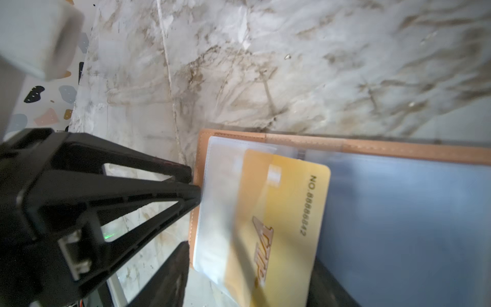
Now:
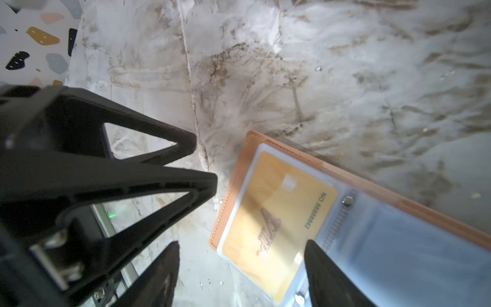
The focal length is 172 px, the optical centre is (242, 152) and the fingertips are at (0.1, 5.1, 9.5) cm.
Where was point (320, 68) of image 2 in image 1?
[289, 56]
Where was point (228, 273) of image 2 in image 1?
[211, 296]
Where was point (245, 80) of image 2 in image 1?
[219, 81]
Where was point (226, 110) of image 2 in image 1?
[202, 114]
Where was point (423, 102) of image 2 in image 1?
[405, 72]
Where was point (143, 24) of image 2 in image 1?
[133, 46]
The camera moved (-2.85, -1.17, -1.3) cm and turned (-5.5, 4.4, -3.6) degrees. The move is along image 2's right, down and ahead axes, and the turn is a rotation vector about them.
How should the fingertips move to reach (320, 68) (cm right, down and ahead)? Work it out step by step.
In image 1: (289, 56)
Lens distortion: small
With the camera's turn undone = (289, 56) rotated by (5.5, -4.4, 3.6) degrees = (284, 38)
Parallax in x = 284 - 320 = -36 px
Pixels from centre = 284 - 242 = 42 px
Depth = (focal length * move right - pixels from centre * move ahead) / parallax = (172 * (-2.85) - 42 * (-1.3)) / (-36) = (-490.2 - (-54.6)) / (-36) = -435.6 / (-36) = 12.1 cm
Right of the camera ≈ 5.5 cm
Down from the camera ≈ -5.5 cm
Offset = (right, down, depth) - fingertips = (5.5, -5.5, 12.1) - (0.1, 5.1, 9.5) = (5.4, -10.6, 2.6) cm
Between the fingers? no
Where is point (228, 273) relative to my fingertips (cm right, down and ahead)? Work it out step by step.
In image 1: (211, 296)
Lens distortion: small
With the camera's turn undone = (211, 296) rotated by (5.5, -4.4, 3.6) degrees = (192, 270)
Parallax in x = 192 - 228 = -36 px
Pixels from centre = 192 - 242 = -50 px
Depth = (focal length * move right - pixels from centre * move ahead) / parallax = (172 * (-2.85) - (-50) * (-1.3)) / (-36) = (-490.2 - 65) / (-36) = -555.2 / (-36) = 15.4 cm
Right of the camera ≈ -1.2 cm
Down from the camera ≈ 10.1 cm
Offset = (right, down, depth) - fingertips = (-1.2, 10.1, 15.4) - (0.1, 5.1, 9.5) = (-1.3, 5.0, 5.9) cm
Between the fingers? no
